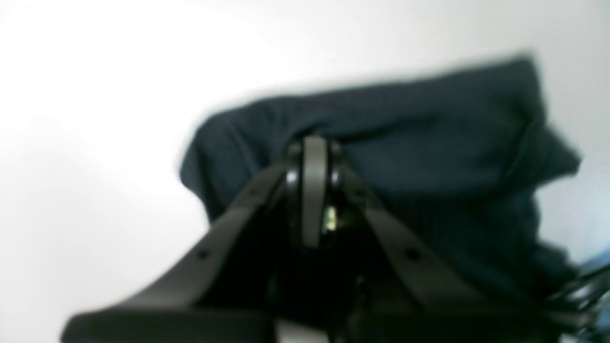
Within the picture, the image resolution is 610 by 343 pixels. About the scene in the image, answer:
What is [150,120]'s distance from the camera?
4.96 inches

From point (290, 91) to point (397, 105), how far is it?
5.6 centimetres

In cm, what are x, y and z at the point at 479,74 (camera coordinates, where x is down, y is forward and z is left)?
(-5.6, 14.6, -9.6)

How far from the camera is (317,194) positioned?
9.9cm

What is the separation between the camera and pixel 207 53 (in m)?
0.126

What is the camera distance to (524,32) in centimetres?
14.9

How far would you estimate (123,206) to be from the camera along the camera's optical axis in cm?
12.8

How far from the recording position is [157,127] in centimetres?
12.7

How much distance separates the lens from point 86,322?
0.037 m

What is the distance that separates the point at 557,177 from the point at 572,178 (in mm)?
15

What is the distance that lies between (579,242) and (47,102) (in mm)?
310

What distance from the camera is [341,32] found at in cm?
13.4

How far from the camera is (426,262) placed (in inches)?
2.38

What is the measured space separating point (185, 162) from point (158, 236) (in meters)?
0.041

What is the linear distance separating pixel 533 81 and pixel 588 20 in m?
0.055

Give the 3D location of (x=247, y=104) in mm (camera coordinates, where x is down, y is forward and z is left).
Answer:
(-35, 129, 31)

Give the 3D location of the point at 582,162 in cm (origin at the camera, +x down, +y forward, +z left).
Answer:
(-0.8, 16.2, -17.3)

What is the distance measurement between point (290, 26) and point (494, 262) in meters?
0.173
